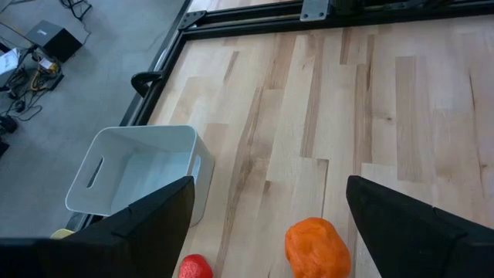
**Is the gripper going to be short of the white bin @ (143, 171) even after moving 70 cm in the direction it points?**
No

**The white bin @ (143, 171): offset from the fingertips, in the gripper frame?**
Left 20.2 cm, down 14.9 cm, forward 30.5 cm

